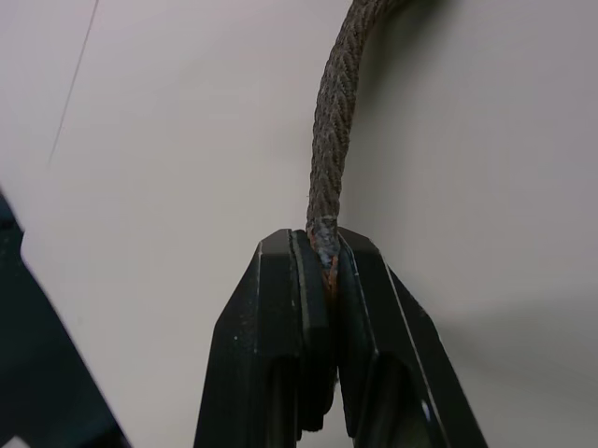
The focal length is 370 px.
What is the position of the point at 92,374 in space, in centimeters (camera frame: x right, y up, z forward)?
(-12.9, -9.6, 23.0)

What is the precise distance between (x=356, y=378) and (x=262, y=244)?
0.105 feet

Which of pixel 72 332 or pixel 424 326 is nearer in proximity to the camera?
pixel 424 326

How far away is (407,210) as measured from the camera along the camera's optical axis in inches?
4.28

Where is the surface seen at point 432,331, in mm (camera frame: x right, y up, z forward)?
(23, -18, 61)

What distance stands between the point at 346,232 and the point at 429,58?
6.0 cm

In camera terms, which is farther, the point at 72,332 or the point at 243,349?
the point at 72,332

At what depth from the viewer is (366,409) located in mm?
60

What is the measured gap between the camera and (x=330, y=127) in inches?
3.31

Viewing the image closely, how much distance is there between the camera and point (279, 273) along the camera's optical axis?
67 millimetres

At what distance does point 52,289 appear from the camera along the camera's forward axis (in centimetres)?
24.3

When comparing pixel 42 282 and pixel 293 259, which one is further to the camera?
pixel 42 282

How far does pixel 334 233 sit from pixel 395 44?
0.06 meters

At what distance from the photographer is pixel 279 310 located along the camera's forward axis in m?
0.06

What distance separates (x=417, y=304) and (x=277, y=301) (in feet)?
0.08

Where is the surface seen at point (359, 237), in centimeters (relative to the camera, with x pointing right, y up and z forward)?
(1.3, -0.3, 8.0)

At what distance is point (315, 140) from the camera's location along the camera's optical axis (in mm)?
88

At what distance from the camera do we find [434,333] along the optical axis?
0.06 m

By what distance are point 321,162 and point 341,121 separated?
0.035 feet

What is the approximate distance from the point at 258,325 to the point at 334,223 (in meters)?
0.03

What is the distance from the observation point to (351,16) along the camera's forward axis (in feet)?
0.29
